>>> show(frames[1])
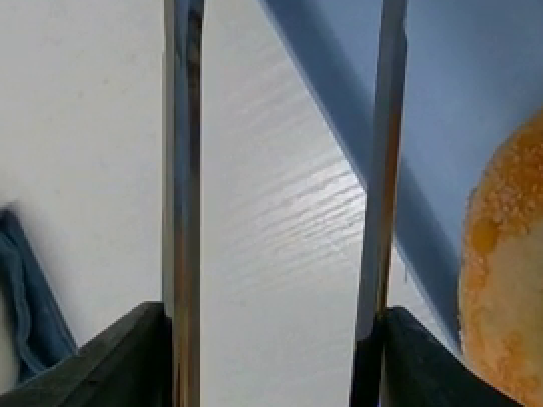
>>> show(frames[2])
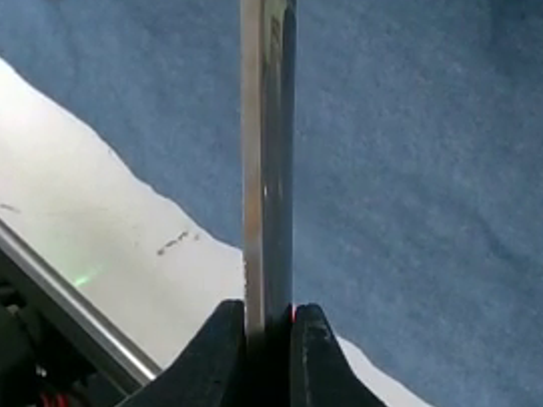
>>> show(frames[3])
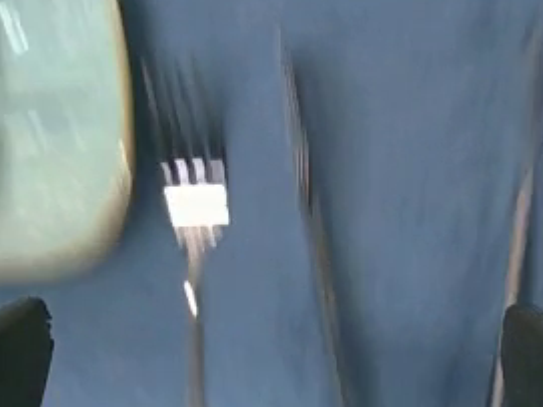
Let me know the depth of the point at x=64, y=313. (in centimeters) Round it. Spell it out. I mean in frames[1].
Thirty-five centimetres.
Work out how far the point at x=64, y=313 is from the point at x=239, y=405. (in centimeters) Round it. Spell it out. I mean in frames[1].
Ten centimetres.
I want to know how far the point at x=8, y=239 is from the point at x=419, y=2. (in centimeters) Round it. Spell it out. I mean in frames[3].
Eighteen centimetres.
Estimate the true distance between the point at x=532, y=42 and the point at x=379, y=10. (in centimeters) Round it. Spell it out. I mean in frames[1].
Four centimetres.
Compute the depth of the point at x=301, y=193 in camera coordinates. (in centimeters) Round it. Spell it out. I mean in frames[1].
Twenty-six centimetres.
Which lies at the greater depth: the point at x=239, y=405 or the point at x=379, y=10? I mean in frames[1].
The point at x=239, y=405.
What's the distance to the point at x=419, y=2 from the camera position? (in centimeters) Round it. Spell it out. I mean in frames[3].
Twenty-nine centimetres.
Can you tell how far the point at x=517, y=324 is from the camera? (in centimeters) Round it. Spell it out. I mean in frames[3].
Fourteen centimetres.
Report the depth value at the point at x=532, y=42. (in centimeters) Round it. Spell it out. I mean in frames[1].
Twenty centimetres.
